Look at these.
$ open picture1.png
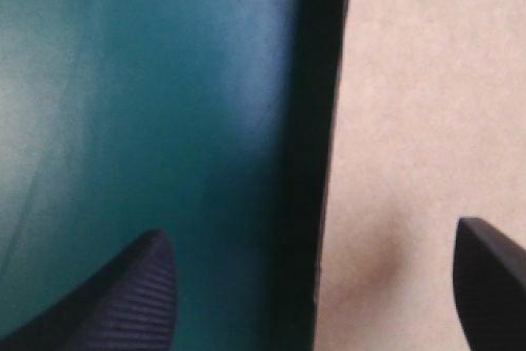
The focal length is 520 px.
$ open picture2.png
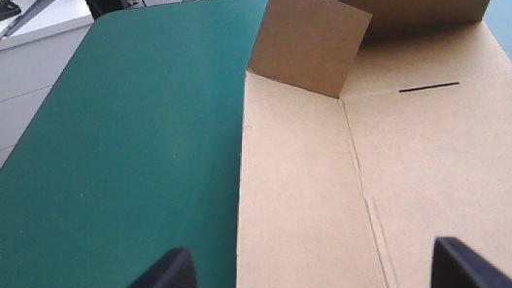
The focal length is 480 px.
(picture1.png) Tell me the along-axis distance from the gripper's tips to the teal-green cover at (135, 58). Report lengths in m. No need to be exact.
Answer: 0.05 m
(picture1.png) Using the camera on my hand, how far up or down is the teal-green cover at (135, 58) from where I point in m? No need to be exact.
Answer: up: 0.04 m
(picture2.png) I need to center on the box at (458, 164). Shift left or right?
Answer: right
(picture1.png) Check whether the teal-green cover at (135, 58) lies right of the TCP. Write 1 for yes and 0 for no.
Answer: 0
